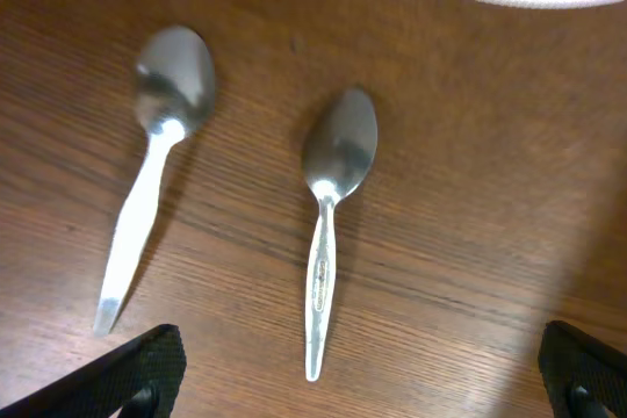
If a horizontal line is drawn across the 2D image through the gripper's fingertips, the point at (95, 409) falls below it.
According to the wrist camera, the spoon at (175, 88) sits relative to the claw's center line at 51 millimetres up.
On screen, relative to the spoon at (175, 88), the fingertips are lower.
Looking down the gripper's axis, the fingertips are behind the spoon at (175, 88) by 77 millimetres.
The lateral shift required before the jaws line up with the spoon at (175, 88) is 71 millimetres to the left.
